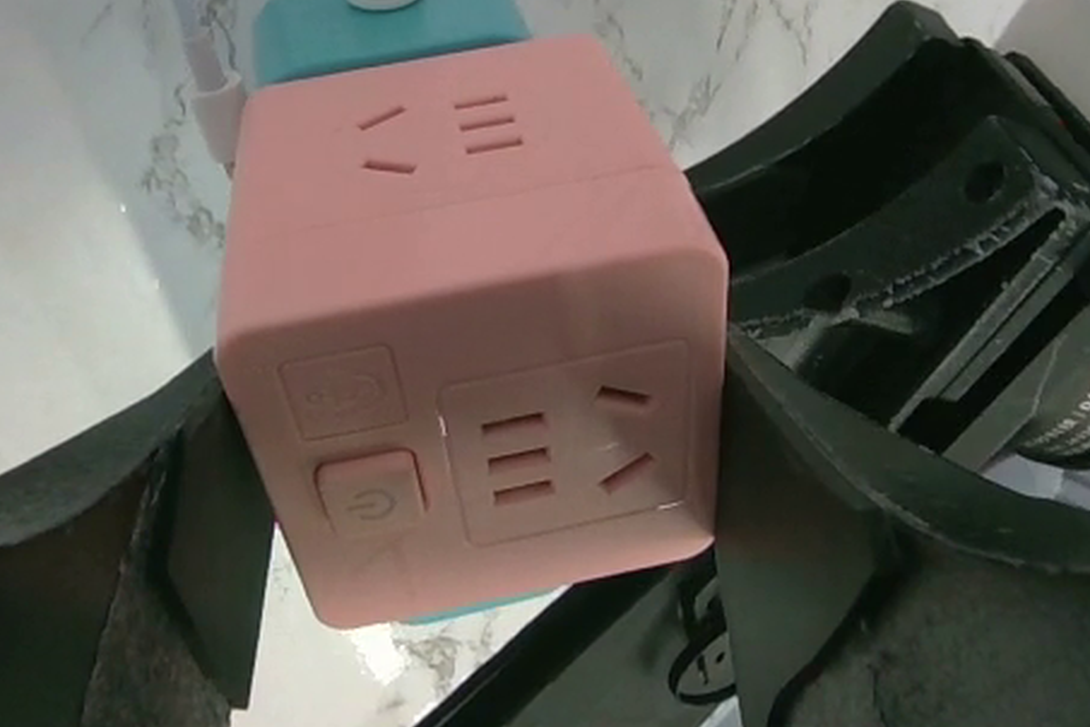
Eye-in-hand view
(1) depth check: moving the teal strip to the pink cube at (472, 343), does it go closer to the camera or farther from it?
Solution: closer
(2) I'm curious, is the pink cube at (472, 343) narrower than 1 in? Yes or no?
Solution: no
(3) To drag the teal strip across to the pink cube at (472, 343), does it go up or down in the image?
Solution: down
